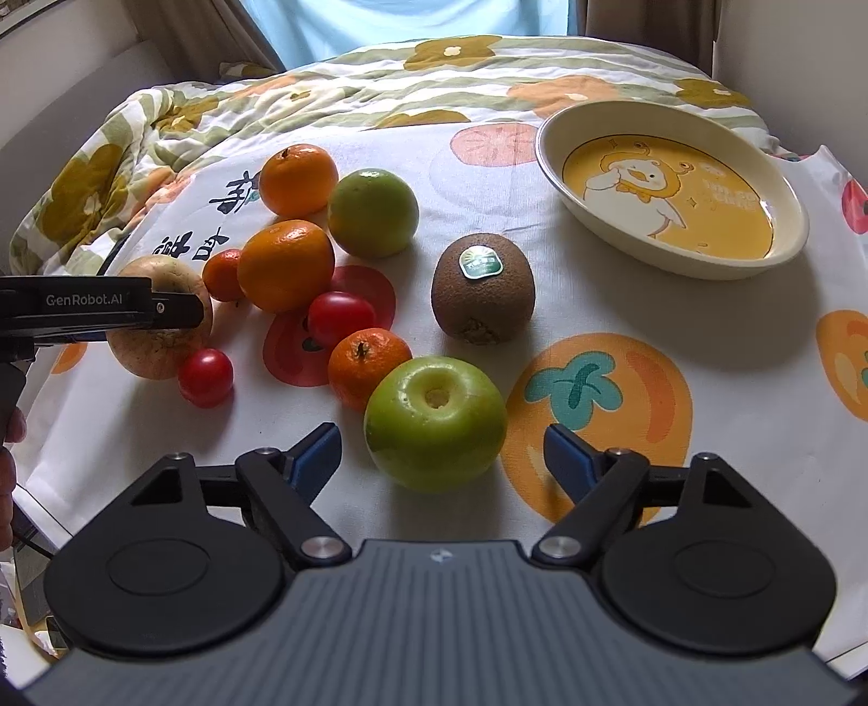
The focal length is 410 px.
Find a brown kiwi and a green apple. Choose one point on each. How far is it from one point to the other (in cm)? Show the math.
Brown kiwi: pixel (483, 288), depth ≈ 17.3 cm
Green apple: pixel (434, 421), depth ≈ 11.7 cm
Offset in the image plane ≈ 4.9 cm
Depth offset = 17.3 - 11.7 = 5.6 cm
Total distance = √(offset in the image plane² + depth offset²) = √(4.9² + 5.6²) = 7.4 cm
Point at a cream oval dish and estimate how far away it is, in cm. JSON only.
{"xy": [548, 147], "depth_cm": 24.6}
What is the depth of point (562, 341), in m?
0.193
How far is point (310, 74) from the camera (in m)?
1.006
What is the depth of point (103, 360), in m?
0.236
